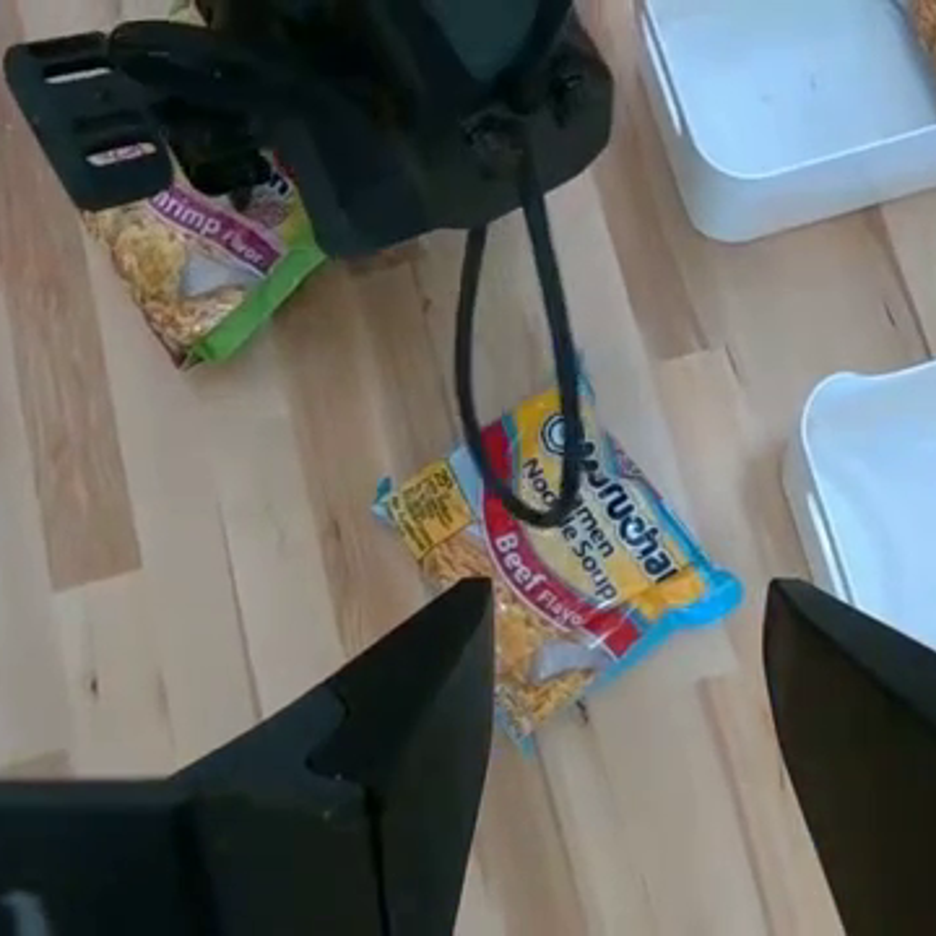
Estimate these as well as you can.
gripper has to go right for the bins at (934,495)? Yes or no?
yes
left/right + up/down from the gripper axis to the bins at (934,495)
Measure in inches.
right by 6.5in, then down by 3.5in
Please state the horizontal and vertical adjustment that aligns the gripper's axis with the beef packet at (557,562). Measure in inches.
left by 0.4in, then down by 4.2in
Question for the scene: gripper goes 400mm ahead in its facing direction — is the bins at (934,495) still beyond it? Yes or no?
no
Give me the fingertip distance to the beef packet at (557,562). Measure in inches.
9.9in
